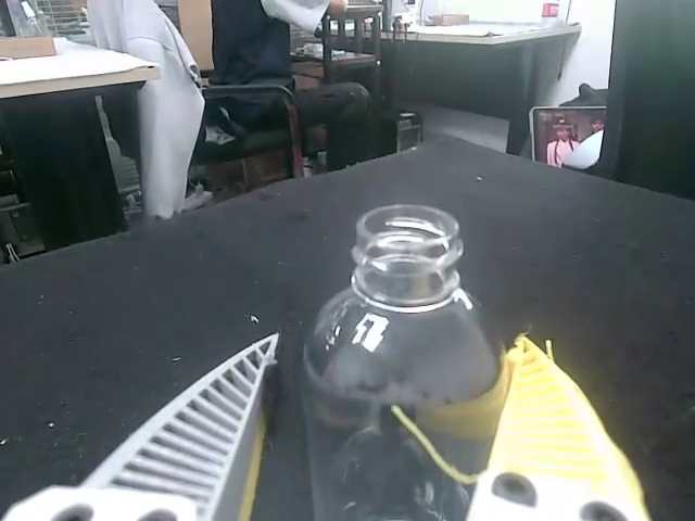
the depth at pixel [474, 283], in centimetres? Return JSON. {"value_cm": 27.8}
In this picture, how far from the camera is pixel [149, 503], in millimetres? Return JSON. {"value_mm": 70}
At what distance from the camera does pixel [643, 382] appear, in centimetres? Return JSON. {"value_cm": 20.7}
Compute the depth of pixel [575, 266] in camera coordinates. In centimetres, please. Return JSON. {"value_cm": 29.2}
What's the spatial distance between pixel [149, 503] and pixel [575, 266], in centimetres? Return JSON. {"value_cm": 27.8}
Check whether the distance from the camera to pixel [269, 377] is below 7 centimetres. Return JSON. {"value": false}
